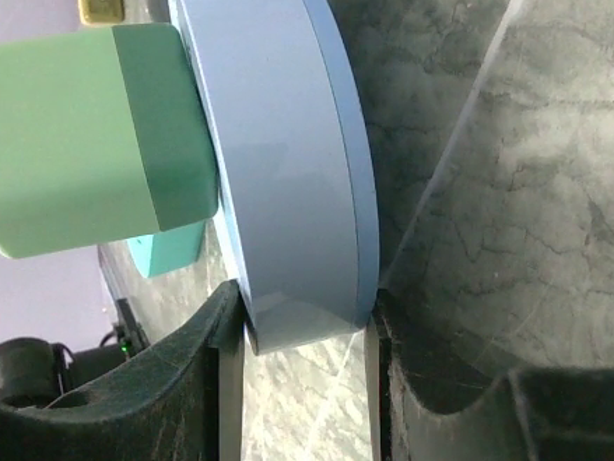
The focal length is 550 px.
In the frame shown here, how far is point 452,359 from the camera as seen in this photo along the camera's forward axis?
92 millimetres

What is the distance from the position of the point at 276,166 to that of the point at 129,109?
0.105ft

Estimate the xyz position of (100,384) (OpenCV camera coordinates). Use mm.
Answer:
(-33, 25, 90)

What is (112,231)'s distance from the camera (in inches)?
4.36

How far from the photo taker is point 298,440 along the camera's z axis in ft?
0.740

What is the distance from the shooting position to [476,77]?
4.27 inches

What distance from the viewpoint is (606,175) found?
8.6 cm

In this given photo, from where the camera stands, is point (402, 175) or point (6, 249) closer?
point (6, 249)

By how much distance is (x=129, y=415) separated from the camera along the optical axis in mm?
65

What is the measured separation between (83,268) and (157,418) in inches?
32.28

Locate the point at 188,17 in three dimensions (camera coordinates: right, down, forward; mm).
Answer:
(-21, -39, 100)

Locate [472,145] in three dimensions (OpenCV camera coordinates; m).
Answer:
(0.034, -0.018, 0.112)

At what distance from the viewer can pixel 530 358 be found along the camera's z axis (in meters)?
0.106

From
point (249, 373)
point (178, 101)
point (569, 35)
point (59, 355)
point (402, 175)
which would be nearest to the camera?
point (569, 35)

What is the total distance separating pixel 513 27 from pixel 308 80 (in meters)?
0.039

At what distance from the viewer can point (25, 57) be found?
10.9cm

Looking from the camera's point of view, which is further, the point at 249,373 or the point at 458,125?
the point at 249,373

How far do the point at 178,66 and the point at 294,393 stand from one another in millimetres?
150

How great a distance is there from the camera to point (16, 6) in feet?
2.170

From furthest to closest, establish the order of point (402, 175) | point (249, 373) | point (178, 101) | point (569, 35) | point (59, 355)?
point (59, 355) > point (249, 373) > point (402, 175) > point (178, 101) > point (569, 35)

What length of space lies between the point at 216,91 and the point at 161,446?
5.8cm

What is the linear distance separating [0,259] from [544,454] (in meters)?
0.855

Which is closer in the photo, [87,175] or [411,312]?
[87,175]
